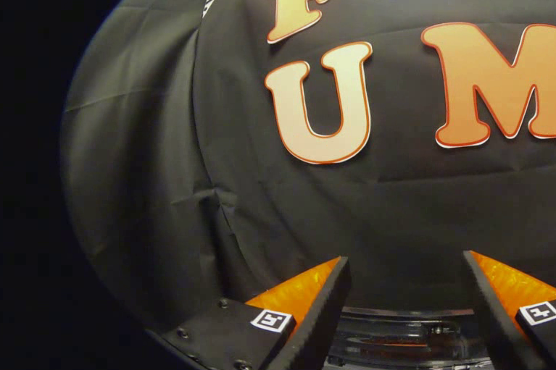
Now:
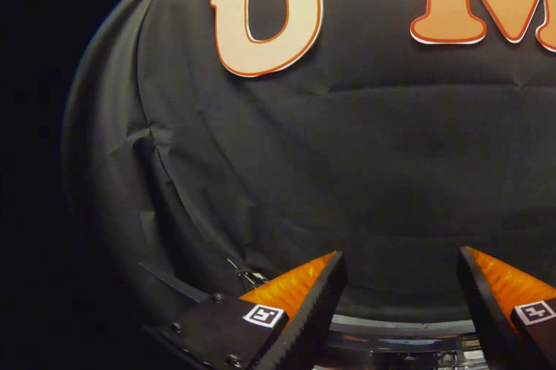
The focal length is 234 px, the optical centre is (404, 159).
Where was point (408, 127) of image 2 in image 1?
[437, 206]
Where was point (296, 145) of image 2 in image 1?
[352, 218]
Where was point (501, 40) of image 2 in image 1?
[501, 138]
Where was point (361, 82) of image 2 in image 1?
[402, 175]
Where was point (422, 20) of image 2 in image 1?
[444, 129]
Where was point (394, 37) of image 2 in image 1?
[424, 143]
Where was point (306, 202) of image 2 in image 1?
[358, 259]
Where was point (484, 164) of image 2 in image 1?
[493, 229]
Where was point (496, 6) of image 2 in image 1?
[497, 108]
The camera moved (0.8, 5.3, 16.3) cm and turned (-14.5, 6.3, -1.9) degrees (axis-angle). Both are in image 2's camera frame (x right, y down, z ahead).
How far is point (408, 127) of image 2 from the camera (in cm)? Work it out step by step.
Match in image 1: (437, 206)
Lens distortion: too large to triangulate
Estimated depth: about 38.5 cm
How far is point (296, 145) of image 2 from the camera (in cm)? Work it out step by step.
Match in image 1: (352, 218)
Lens distortion: too large to triangulate
Estimated depth: about 41.7 cm
